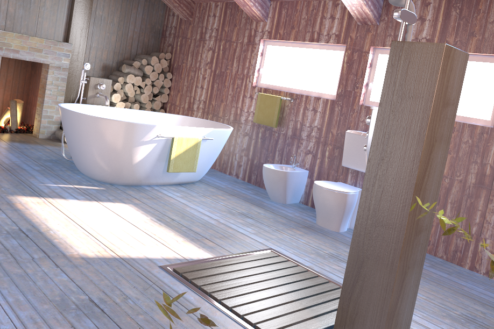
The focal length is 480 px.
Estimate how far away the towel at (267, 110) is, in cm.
555.6
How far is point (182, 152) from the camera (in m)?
4.694
